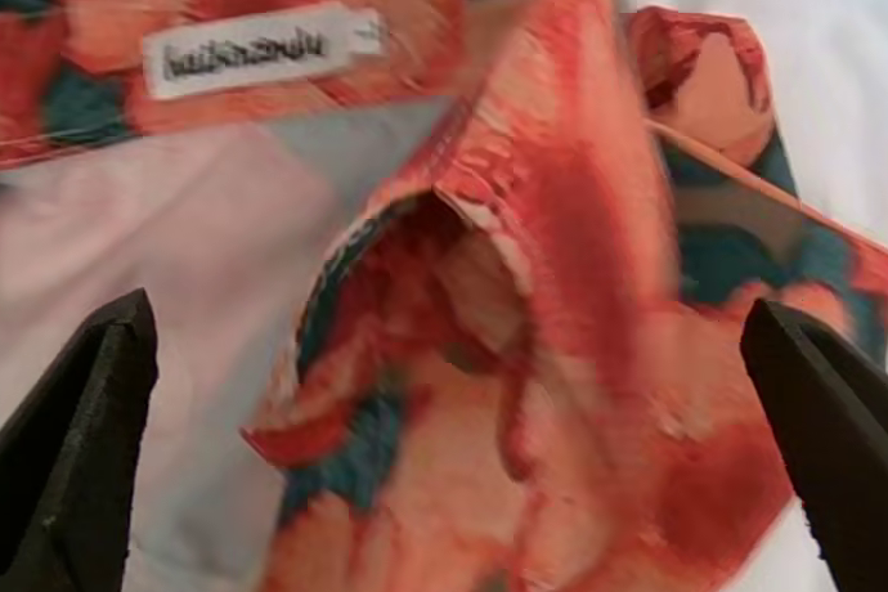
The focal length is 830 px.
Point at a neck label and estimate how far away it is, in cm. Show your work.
Location: (249, 49)
Opposite edges: (143, 68), (386, 30)
Apparent size = sqrt((386 - 143)^2 + (68 - 30)^2) = 246 px
Actual size: about 6.1 cm
Distance = focal length * actual size / apparent size = 830 * 6.1 / 246 = 20.6 cm
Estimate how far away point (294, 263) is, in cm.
21.6
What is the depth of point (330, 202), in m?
0.22
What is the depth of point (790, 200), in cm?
19.4
